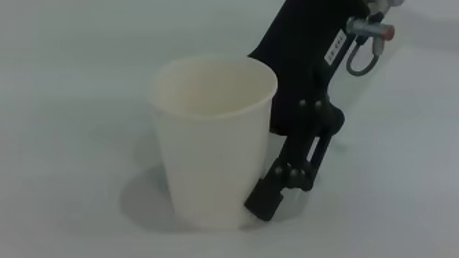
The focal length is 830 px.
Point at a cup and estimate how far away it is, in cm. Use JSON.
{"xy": [212, 99], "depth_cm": 46.5}
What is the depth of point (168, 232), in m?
0.471
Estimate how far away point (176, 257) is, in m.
0.451
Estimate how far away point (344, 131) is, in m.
0.554
